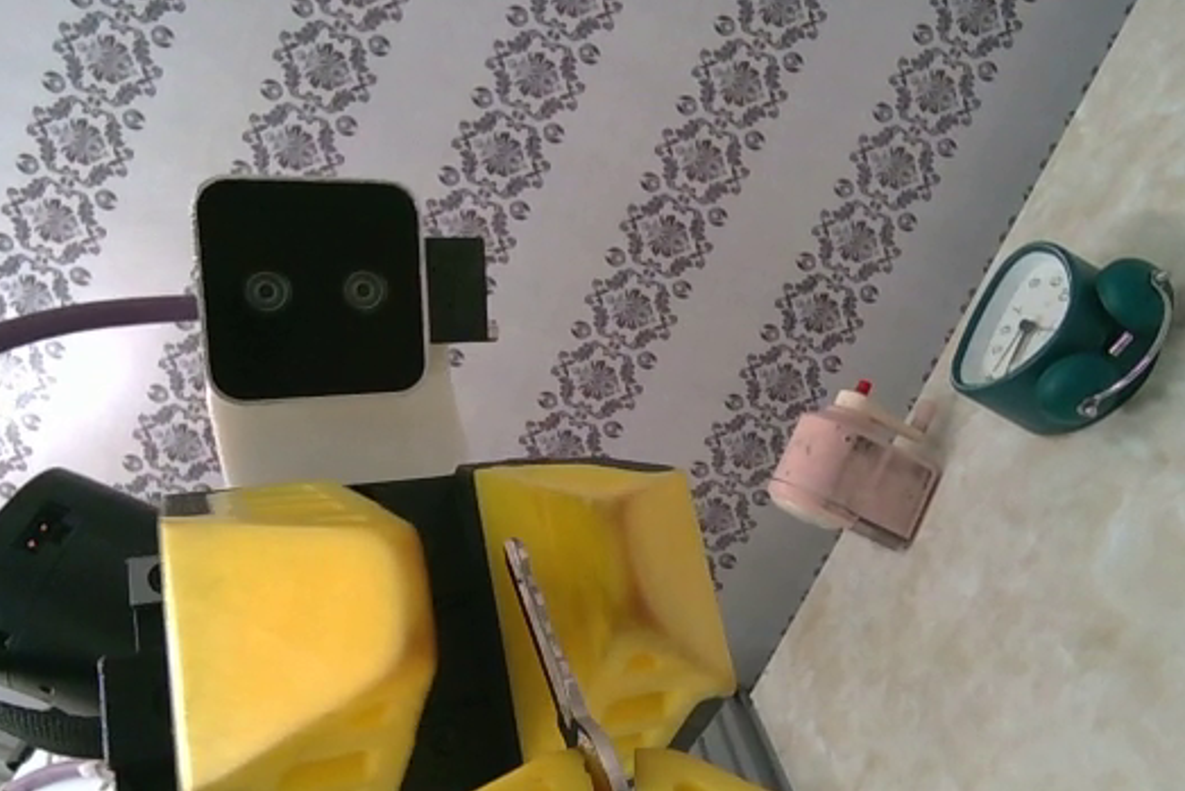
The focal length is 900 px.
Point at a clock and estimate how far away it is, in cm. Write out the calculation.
Location: (1061, 341)
Edges: (1024, 426), (1094, 266)
Size in pixels = sqrt((1094 - 1024)**2 + (426 - 266)**2) = 175 px
Physical size ~ 8.2 cm
Depth = focal length * physical size / size in pixels = 900 * 8.2 / 175 = 42.2 cm
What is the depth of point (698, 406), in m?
0.698
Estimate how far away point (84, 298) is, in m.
0.649
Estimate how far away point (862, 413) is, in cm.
55.4
